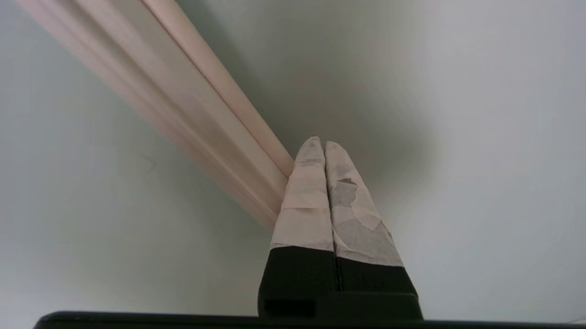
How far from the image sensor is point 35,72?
5.77 inches
